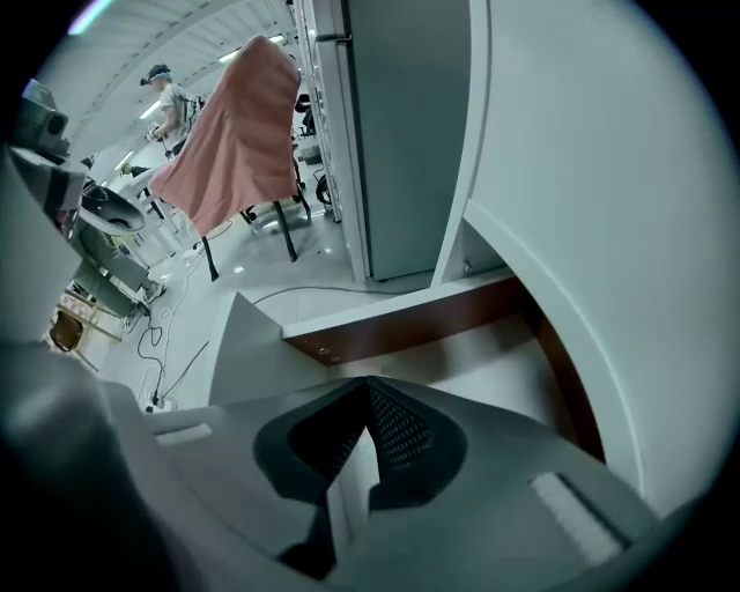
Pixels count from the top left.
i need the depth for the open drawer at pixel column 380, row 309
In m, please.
0.135 m
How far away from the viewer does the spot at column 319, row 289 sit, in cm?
70.2 cm
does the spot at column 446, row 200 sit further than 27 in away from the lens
Nope
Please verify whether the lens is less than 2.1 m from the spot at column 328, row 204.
Yep
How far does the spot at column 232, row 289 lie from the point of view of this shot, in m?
0.762 m
